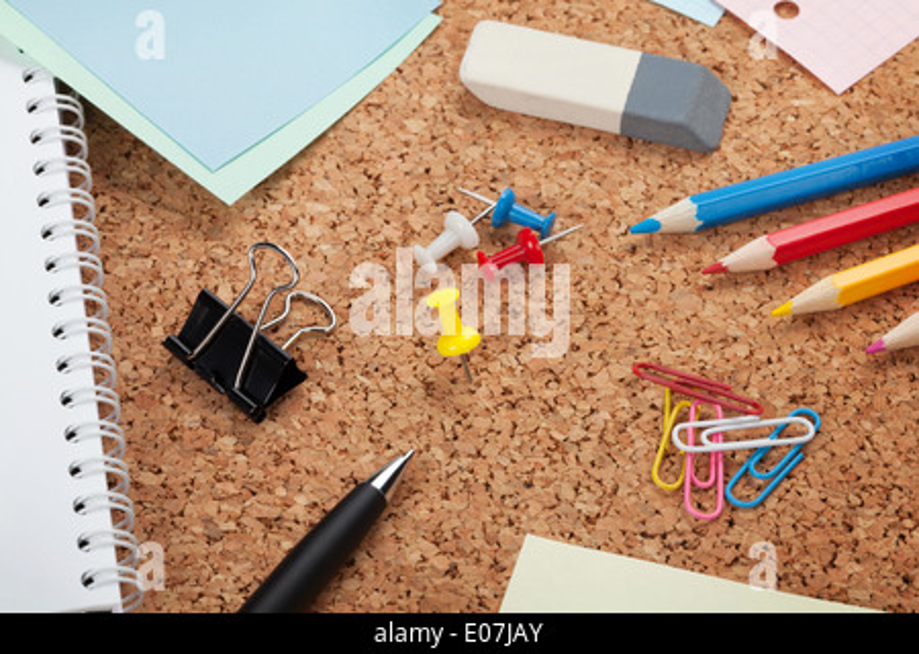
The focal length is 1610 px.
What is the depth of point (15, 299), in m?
0.321
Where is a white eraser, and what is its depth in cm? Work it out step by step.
Position in the image: (595, 84)
Edges: (464, 56), (726, 115)
Span in the image = sqrt((726 - 464)^2 + (115 - 56)^2) = 269 px
Physical span: about 5.7 cm
Distance = focal length * physical span / span in the image = 1610 * 5.7 / 269 = 34.1 cm
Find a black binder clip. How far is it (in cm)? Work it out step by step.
Position in the image: (244, 344)
Edges: (217, 389), (293, 260)
Span in the image = sqrt((293 - 217)^2 + (389 - 260)^2) = 150 px
Physical span: about 3.0 cm
Distance = focal length * physical span / span in the image = 1610 * 3.0 / 150 = 32.2 cm
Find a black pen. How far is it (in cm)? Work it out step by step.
Position in the image: (325, 546)
Edges: (264, 612), (413, 450)
Span in the image = sqrt((413 - 264)^2 + (612 - 450)^2) = 220 px
Physical span: about 4.1 cm
Distance = focal length * physical span / span in the image = 1610 * 4.1 / 220 = 30.0 cm
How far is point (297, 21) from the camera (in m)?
0.355
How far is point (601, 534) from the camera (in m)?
0.308
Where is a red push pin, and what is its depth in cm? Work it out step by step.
Position in the image: (519, 252)
Edges: (480, 268), (583, 225)
Span in the image = sqrt((583 - 480)^2 + (268 - 225)^2) = 112 px
Physical span: about 2.2 cm
Distance = focal length * physical span / span in the image = 1610 * 2.2 / 112 = 31.6 cm
